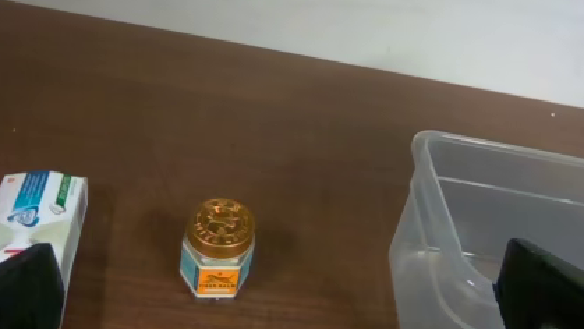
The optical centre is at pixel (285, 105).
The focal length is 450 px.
Operator: Suppose the fingertips of the gripper sit at the origin. Along the camera axes, x right, y down, z forward, where is the small gold-lidded jar, in millimeters?
Robot: (-36, 39, 161)
